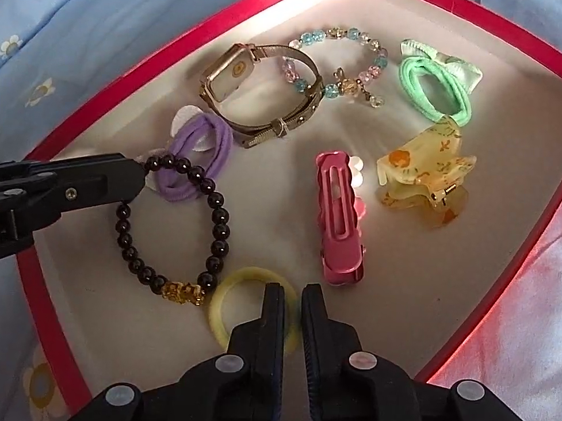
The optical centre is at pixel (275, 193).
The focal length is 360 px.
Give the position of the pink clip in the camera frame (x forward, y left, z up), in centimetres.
(13.8, -2.3, -0.3)
